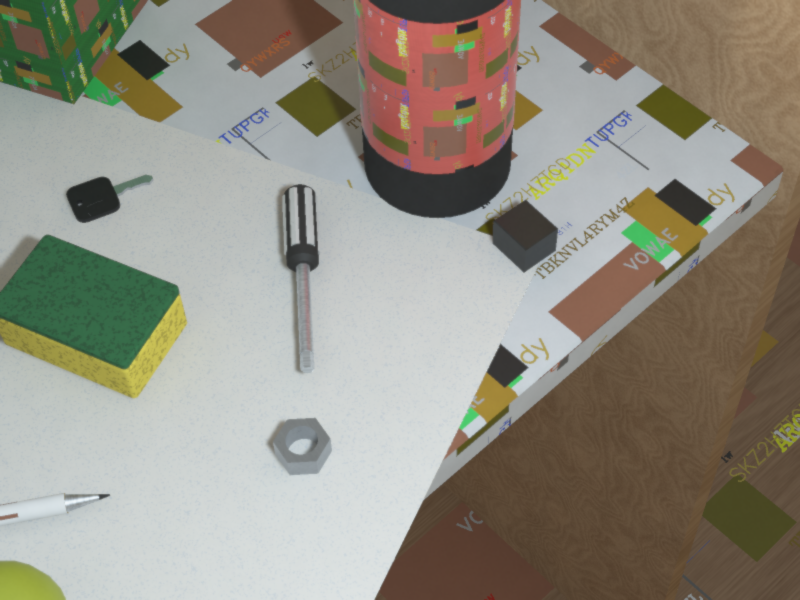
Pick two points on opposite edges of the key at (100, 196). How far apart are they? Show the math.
Actual size ≈ 5.0 cm
Opposite edges: (71, 207), (152, 178)
Size in pixels = sqrt((152 - 71)^2 + (207 - 178)^2) = 86 px
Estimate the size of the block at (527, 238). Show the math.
Actual size ≈ 3.4 cm
Opposite edges: (503, 215), (547, 256)
Size in pixels = sqrt((547 - 503)^2 + (256 - 215)^2) = 60 px
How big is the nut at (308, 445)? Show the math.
Actual size ≈ 2.9 cm
Opposite edges: (274, 448), (330, 444)
Size in pixels = sqrt((330 - 274)^2 + (448 - 444)^2) = 56 px
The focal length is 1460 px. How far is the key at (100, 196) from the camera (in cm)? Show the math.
Distance = focal length * actual size / size in pixels = 1460 * 5.0 / 86 = 84.9 cm
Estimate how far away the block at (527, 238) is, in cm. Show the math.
Distance = focal length * actual size / size in pixels = 1460 * 3.4 / 60 = 82.7 cm
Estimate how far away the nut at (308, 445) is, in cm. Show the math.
Distance = focal length * actual size / size in pixels = 1460 * 2.9 / 56 = 75.6 cm
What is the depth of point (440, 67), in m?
0.743
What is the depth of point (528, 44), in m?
0.925
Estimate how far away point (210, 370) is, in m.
0.789
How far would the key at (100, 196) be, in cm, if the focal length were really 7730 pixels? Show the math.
Distance = focal length * actual size / size in pixels = 7730 * 5.0 / 86 = 449.4 cm
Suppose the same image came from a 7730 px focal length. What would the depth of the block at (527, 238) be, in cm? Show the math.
Distance = focal length * actual size / size in pixels = 7730 * 3.4 / 60 = 438.0 cm
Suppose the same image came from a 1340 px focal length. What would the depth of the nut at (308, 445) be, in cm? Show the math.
Distance = focal length * actual size / size in pixels = 1340 * 2.9 / 56 = 69.4 cm
